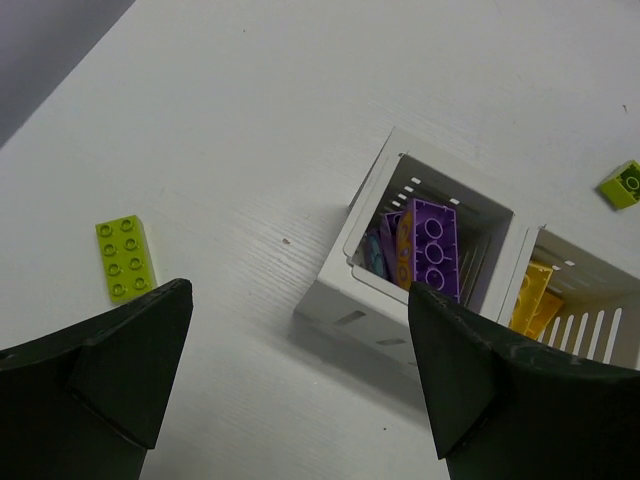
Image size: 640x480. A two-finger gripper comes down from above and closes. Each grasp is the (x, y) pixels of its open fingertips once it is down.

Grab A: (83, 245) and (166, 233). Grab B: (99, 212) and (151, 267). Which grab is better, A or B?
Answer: A

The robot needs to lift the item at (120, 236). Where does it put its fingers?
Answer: [[93, 269], [163, 250]]

